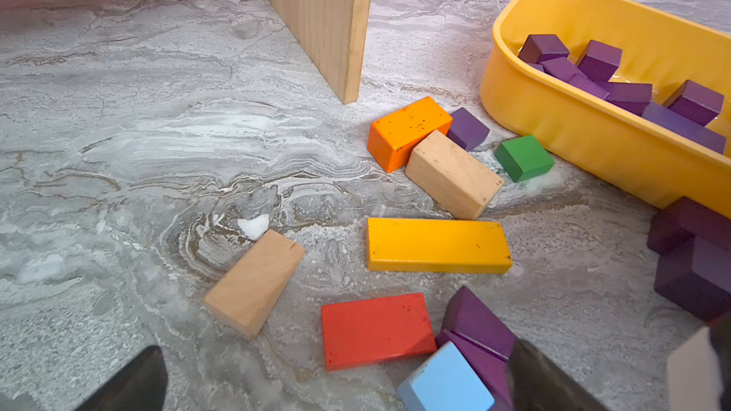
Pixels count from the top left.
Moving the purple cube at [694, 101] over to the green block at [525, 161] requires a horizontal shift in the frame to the left.
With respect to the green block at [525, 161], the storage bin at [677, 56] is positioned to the right in the frame.
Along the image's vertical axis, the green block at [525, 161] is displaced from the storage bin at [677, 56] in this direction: down.
